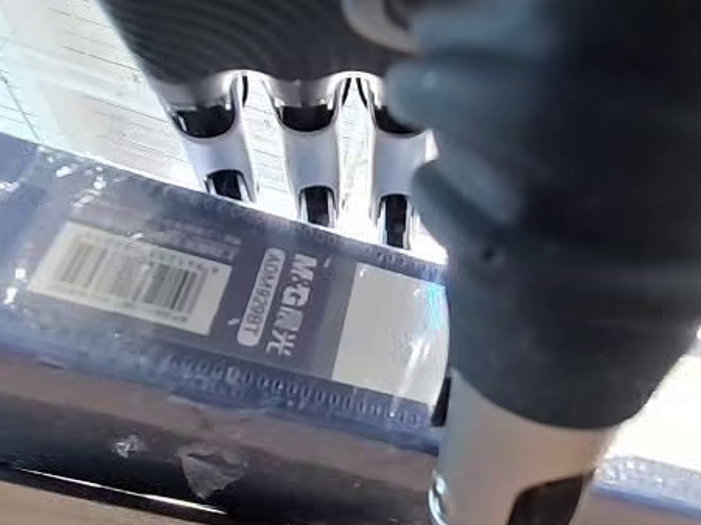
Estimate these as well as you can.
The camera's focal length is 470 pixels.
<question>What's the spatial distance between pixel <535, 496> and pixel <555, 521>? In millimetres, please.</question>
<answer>11</answer>
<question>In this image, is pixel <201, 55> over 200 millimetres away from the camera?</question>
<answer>No.</answer>
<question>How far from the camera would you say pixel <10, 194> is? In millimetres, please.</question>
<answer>103</answer>
